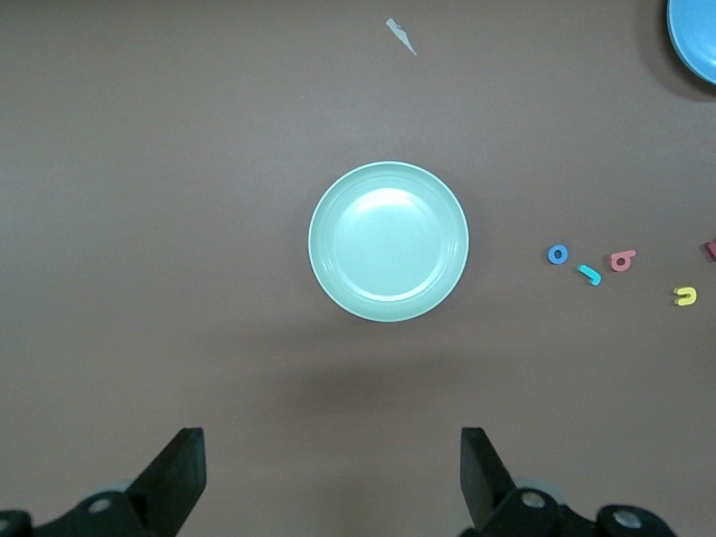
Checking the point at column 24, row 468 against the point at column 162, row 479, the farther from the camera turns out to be the point at column 24, row 468.
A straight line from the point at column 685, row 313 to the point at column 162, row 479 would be 660 millimeters long.
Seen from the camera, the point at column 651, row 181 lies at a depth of 547 millimeters.
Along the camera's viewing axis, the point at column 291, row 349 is 577 millimeters out.
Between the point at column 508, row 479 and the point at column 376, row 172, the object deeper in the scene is the point at column 376, row 172.
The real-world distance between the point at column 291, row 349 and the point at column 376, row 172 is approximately 255 millimeters.
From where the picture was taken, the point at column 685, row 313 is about 568 millimeters away.
